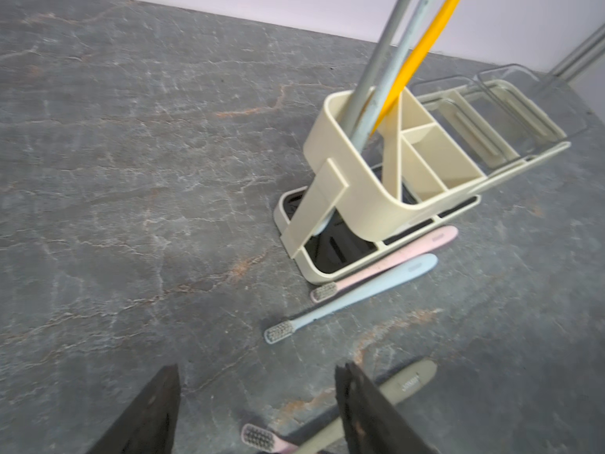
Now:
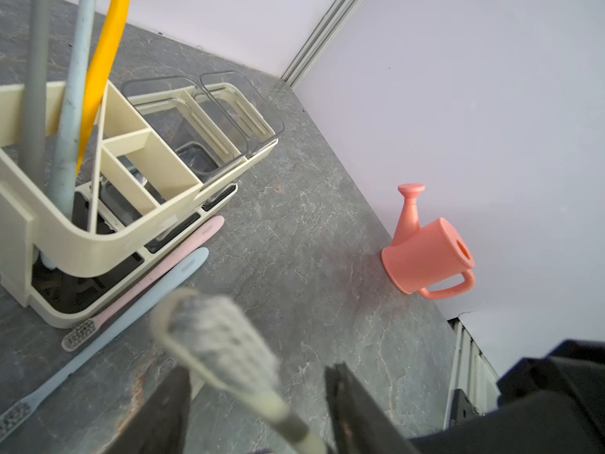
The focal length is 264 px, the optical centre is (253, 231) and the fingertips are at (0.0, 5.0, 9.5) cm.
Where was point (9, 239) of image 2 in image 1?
[314, 202]
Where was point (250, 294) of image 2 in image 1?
[482, 322]
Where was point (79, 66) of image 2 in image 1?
[393, 71]
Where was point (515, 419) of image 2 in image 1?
out of view
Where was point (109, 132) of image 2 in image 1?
[405, 124]
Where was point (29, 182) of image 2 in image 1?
[359, 157]
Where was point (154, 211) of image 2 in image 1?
[443, 194]
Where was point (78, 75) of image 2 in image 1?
[390, 79]
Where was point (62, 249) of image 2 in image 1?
[362, 211]
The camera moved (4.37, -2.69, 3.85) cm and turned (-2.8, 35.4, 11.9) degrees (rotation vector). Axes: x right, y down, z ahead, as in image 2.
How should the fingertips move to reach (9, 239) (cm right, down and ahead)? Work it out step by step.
Same point in image 1: (314, 202)
Lens distortion: small
Without the rotation = (314, 202) rotated by (2.8, -35.4, -11.9) degrees = (136, 192)
Disparity in x = 136 - 9 = 127 px
Pixels from centre = 136 - 253 = -117 px
Depth = (focal length * move right - pixels from centre * move ahead) / disparity = (264 * 4.37 - (-117) * 3.85) / 127 = (1153.68 - (-450.45)) / 127 = 1604.13 / 127 = 12.6 cm
Right of the camera = (x - centre x) * depth / focal length = (9 - 253) * 12.6 / 264 = -11.6 cm
Down from the camera = (y - centre y) * depth / focal length = (239 - 231) * 12.6 / 264 = 0.4 cm
From the fingertips = (right, down, depth) - fingertips = (-11.6, 0.4, 12.6) - (0.0, 5.0, 9.5) = (-11.6, -4.6, 3.1) cm
Would closing now pinch that exact spot? no
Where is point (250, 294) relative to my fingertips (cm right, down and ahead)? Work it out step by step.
Same point in image 1: (482, 322)
Lens distortion: small
Without the rotation = (482, 322) rotated by (2.8, -35.4, -11.9) degrees = (287, 265)
Disparity in x = 287 - 250 = 37 px
Pixels from centre = 287 - 253 = 34 px
Depth = (focal length * move right - pixels from centre * move ahead) / disparity = (264 * 4.37 - 34 * 3.85) / 37 = (1153.68 - 130.9) / 37 = 1022.78 / 37 = 27.6 cm
Right of the camera: about -0.3 cm
Down from the camera: about 6.1 cm
From the fingertips = (right, down, depth) - fingertips = (-0.3, 6.1, 27.6) - (0.0, 5.0, 9.5) = (-0.3, 1.1, 18.1) cm
Would closing now pinch that exact spot? no
